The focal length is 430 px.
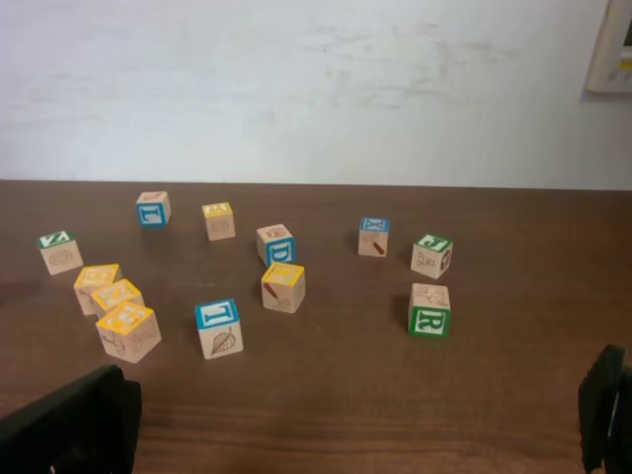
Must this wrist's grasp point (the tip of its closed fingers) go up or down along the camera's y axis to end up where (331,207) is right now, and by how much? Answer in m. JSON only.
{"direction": "up", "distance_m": 0.074}

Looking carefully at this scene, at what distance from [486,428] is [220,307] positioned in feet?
0.69

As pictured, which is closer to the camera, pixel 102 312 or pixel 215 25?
pixel 102 312

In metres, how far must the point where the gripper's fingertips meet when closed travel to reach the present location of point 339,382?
0.23

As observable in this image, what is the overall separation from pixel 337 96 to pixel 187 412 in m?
0.43

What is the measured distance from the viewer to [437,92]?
0.56 meters

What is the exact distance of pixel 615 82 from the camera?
1.739ft

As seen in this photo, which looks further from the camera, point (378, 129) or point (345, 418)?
point (378, 129)

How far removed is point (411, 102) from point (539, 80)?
0.17m

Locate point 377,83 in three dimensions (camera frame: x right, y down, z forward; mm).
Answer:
(81, -201, 556)

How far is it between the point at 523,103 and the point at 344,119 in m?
0.24

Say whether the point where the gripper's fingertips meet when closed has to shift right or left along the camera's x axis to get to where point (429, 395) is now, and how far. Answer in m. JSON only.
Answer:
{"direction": "right", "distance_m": 0.076}

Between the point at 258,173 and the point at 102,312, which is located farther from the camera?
the point at 258,173

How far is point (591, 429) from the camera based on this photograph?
86mm

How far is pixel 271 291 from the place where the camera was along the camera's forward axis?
372mm

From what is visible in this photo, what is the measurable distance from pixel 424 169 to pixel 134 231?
1.297 ft

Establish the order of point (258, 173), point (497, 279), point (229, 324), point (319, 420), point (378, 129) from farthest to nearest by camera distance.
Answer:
point (258, 173) → point (378, 129) → point (497, 279) → point (229, 324) → point (319, 420)

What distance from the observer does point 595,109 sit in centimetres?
55.8

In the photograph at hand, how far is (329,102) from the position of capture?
571 mm

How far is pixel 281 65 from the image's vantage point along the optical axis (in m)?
0.55

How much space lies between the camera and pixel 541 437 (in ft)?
0.88

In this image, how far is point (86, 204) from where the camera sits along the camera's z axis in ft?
1.89

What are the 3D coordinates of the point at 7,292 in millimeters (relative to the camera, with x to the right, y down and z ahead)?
(-288, 52, 411)

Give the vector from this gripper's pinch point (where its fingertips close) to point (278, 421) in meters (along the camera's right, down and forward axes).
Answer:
(-0.029, 0.087, 0.188)

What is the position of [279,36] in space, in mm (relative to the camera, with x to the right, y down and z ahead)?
(-44, -250, 533)

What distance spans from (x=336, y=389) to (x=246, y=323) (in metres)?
0.10

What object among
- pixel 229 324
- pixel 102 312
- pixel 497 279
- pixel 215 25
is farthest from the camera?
pixel 215 25
